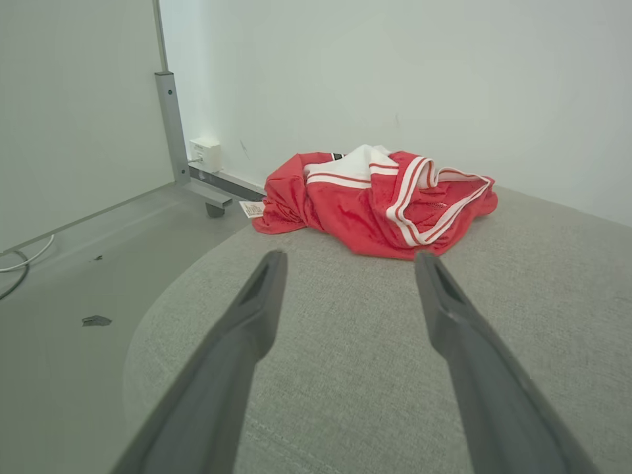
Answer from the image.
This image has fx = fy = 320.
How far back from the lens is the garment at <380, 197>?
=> It's about 32.2 centimeters away.
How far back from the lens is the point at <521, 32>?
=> It's about 54.6 centimeters away.
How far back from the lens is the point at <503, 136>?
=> It's about 62.2 centimeters away.
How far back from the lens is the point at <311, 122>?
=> It's about 83.6 centimeters away.
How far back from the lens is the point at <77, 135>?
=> It's about 72.6 centimeters away.
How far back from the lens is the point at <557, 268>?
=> It's about 29.5 centimeters away.
